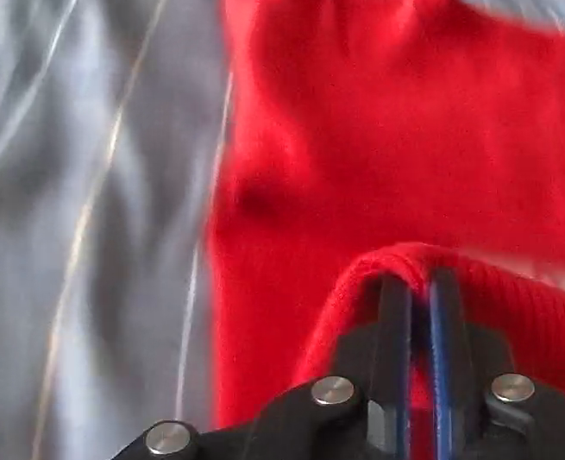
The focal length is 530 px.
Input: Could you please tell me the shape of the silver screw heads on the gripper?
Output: The silver screw heads are round.
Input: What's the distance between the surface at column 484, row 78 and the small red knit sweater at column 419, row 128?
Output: 3.4 inches
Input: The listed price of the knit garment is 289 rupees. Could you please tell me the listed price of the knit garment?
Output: The listed price of the knit garment is 289 rupees.
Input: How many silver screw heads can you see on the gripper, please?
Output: There are three silver screw heads visible.
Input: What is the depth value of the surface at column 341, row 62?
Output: 10.9 inches
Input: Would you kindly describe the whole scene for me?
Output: A black gripper is holding a fold of a red knit garment. The garment lies on a grey fabric with thin, light-coloured lines running across it.
